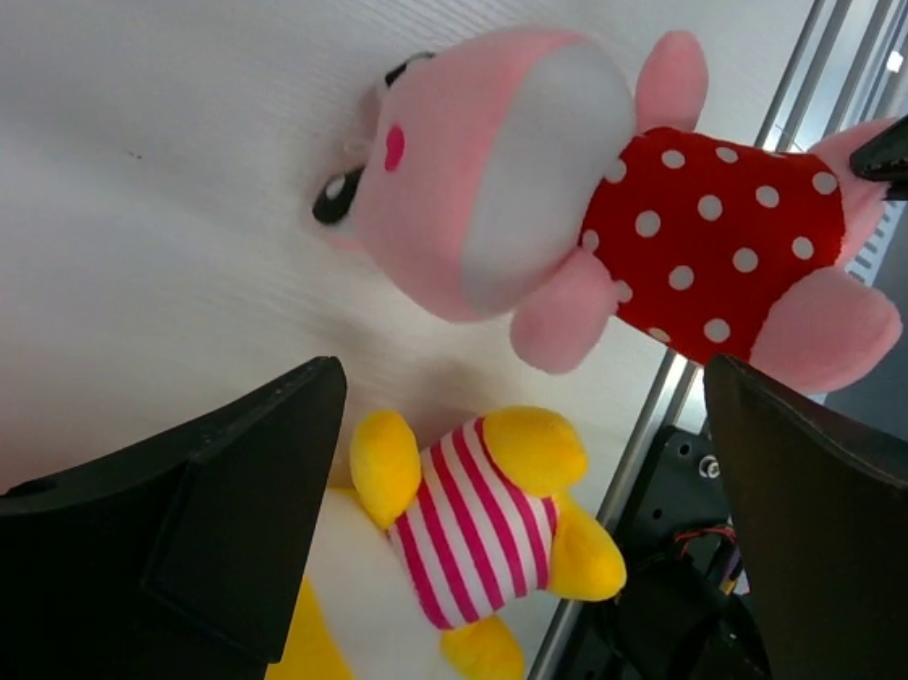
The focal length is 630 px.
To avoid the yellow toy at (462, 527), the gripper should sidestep right.
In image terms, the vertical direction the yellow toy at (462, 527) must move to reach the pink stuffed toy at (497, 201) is up.
